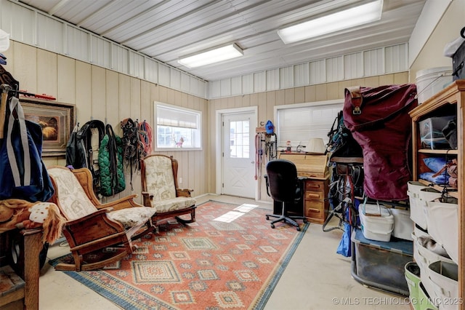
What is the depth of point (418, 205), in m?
1.49
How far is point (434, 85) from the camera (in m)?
1.60
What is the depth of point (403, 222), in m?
1.96
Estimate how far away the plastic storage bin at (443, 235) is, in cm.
110.4
